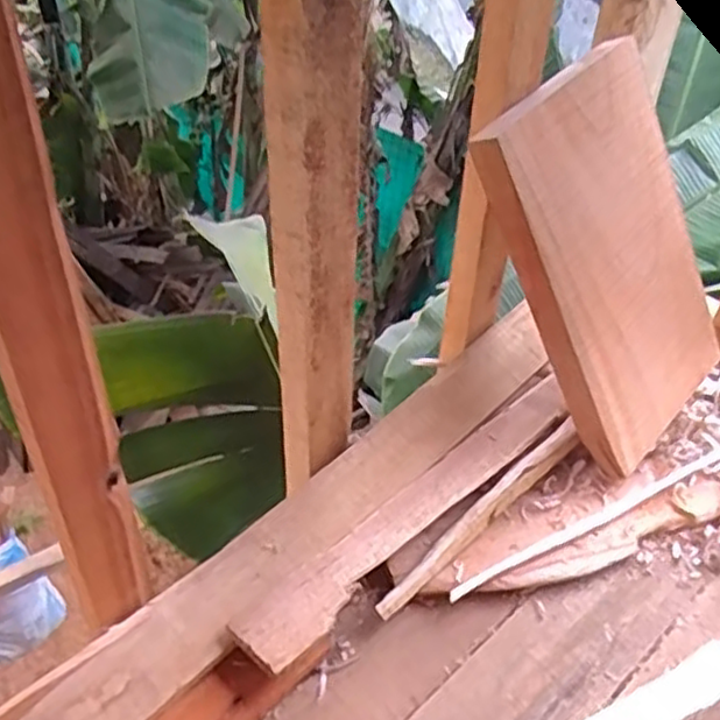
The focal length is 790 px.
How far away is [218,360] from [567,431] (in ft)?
1.26

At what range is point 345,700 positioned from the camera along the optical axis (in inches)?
22.56

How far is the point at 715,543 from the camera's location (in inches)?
26.22

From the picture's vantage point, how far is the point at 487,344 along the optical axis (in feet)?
2.48

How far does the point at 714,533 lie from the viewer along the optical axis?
671mm

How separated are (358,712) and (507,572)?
0.16 metres

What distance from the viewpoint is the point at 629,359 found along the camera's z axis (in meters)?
0.69

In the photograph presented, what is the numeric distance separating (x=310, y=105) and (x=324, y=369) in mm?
215

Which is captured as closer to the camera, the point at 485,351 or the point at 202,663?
the point at 202,663

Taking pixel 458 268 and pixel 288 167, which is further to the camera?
pixel 458 268

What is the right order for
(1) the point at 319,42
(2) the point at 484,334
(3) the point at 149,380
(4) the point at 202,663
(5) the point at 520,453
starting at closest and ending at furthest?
(1) the point at 319,42 < (4) the point at 202,663 < (5) the point at 520,453 < (2) the point at 484,334 < (3) the point at 149,380

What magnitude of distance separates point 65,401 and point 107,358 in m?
0.39

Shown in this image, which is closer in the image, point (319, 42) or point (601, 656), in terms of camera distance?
point (319, 42)

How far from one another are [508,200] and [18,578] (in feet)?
5.02

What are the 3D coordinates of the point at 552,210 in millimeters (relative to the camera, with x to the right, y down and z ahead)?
(149, -116, 610)

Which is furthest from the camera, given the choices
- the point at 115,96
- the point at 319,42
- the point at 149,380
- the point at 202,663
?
the point at 115,96

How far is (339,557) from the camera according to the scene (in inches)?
23.04

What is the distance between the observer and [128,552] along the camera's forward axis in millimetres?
546

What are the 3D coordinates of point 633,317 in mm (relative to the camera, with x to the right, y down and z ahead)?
(238, -37, 688)

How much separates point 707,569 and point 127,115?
2215 millimetres

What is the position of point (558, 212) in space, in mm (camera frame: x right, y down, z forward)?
(155, -115, 615)

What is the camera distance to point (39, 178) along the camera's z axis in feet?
1.23

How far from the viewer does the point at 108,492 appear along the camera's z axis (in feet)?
1.66
